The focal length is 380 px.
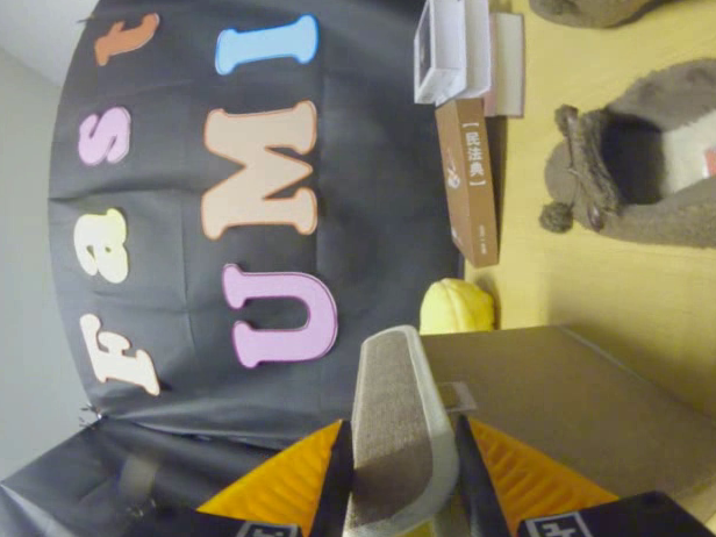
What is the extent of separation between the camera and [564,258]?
0.34 metres

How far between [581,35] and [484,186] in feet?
0.95

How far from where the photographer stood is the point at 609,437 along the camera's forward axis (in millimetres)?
132

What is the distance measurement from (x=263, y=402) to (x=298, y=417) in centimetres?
11.9

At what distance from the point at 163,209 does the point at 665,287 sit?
1083 millimetres

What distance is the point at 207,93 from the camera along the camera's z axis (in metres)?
0.87

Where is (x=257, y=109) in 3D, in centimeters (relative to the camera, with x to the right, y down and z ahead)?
(-26.7, -46.2, 87.6)

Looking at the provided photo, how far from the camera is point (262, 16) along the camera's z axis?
2.623 ft

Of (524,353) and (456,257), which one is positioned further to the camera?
(456,257)

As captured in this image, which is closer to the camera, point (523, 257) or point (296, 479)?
point (296, 479)

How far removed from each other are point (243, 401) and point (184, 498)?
0.42m

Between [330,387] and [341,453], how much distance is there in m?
0.99

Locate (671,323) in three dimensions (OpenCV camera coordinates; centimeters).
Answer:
(18.6, 3.7, 16.9)

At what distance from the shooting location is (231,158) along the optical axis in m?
0.91

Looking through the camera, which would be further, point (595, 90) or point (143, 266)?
point (143, 266)

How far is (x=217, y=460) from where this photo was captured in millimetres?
1003

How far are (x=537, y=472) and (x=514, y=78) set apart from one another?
1.567 ft

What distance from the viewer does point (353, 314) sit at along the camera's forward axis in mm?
993

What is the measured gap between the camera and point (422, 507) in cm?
9.5

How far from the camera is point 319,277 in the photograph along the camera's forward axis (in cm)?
97.4

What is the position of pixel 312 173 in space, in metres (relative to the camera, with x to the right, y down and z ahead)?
(-0.117, -0.267, 0.911)

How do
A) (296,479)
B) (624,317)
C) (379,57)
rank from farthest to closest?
(379,57) > (624,317) > (296,479)

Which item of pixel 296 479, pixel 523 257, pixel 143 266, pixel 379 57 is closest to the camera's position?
pixel 296 479
